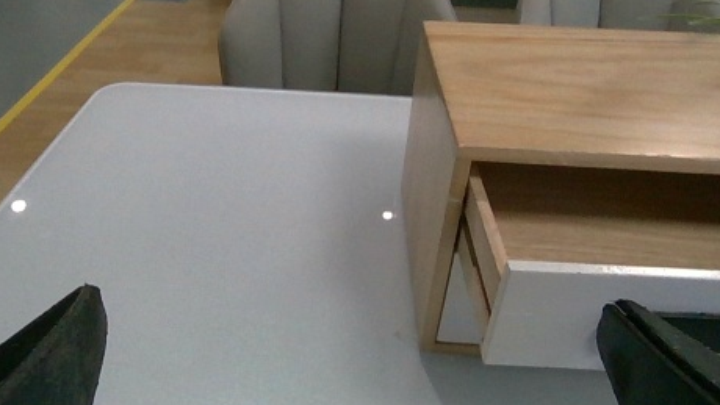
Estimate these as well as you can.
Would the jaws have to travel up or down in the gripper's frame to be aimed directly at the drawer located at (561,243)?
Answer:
down
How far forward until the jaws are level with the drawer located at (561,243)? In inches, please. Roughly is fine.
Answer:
11 inches
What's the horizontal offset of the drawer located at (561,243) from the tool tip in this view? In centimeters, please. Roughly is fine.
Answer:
right: 18 centimeters
